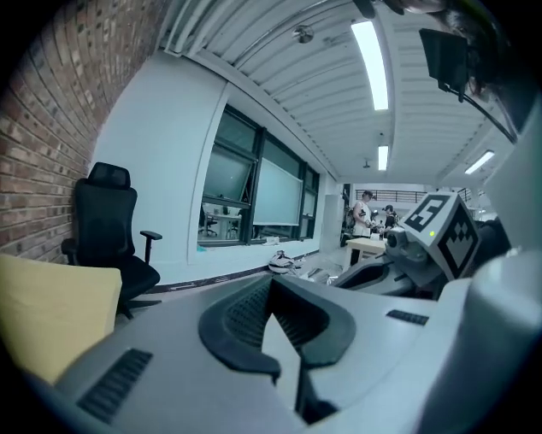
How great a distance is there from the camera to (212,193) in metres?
1.772

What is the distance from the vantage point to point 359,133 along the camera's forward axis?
6.901 feet

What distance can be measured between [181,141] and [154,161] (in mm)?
344

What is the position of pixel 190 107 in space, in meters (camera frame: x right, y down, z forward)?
(-0.876, -1.193, 0.993)

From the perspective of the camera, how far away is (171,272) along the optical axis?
106.9 centimetres

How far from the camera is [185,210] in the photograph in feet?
3.810

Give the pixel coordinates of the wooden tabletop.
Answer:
[50, 306]

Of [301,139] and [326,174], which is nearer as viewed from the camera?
[301,139]

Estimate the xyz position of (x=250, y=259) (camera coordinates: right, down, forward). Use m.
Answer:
(-0.310, 0.630, 1.848)

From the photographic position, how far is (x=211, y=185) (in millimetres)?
1741

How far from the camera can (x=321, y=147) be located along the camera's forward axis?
9.880 ft

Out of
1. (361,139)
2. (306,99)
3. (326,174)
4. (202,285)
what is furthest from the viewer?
(326,174)

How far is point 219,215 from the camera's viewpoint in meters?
1.894

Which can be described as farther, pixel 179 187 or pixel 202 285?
pixel 202 285

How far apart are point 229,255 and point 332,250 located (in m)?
3.257

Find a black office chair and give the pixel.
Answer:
(104, 229)

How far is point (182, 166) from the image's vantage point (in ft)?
3.557

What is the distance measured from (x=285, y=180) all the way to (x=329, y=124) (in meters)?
1.519

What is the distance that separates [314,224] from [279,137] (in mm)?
2767
